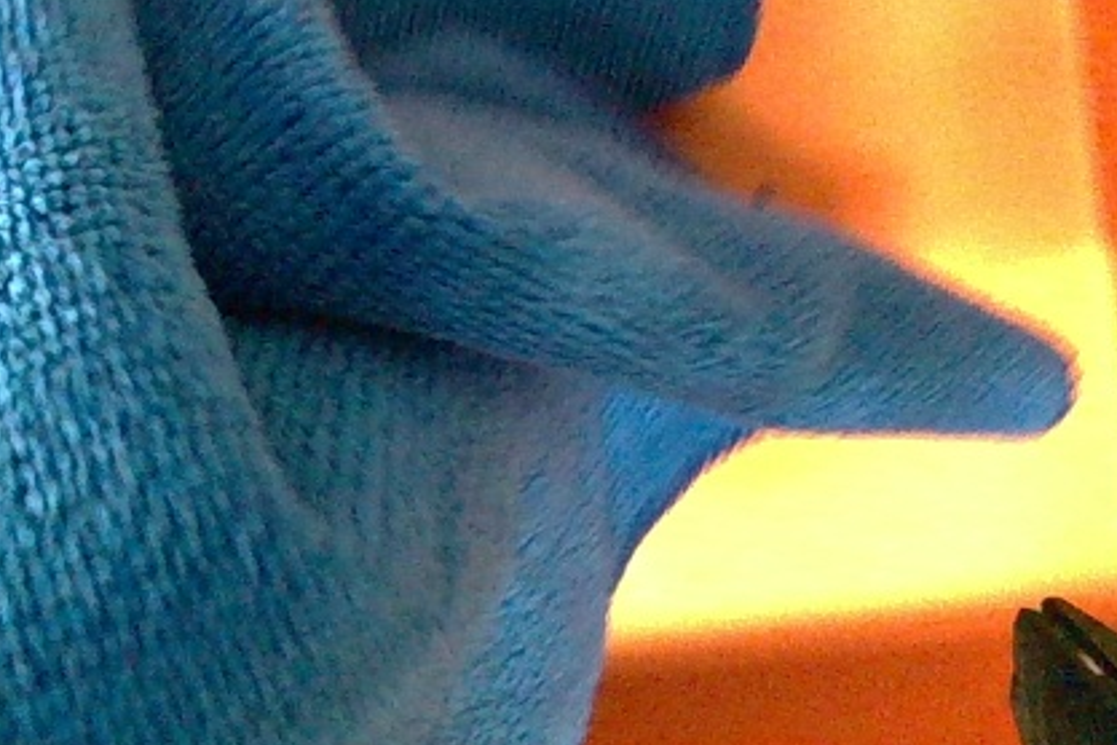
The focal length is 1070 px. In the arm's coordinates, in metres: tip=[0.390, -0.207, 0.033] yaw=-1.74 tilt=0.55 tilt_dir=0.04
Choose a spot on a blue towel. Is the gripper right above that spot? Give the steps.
Blue towel: at (199, 405)
Spot straight below the gripper: (573, 505)
Offset right in the image ≈ -0.022 m
Offset up in the image ≈ 0.021 m
Image right, in the arm's axes = (cos(yaw), sin(yaw)) = (cos(-1.74), sin(-1.74)) = (-0.168, -0.986)
Image up, in the arm's axes = (-sin(yaw), cos(yaw)) = (0.986, -0.168)
Move = offset right × image right + offset up × image up = -0.022 × (-0.168, -0.986) + 0.021 × (0.986, -0.168) = (0.024, 0.018) m
Goal = tip + move = (0.390, -0.207) + (0.024, 0.018) = (0.414, -0.189) m
Length of the move = √(0.024² + 0.018²) = 0.030 m
Lined up (within 0.02 m)? 0.030 ≥ 0.02, so no
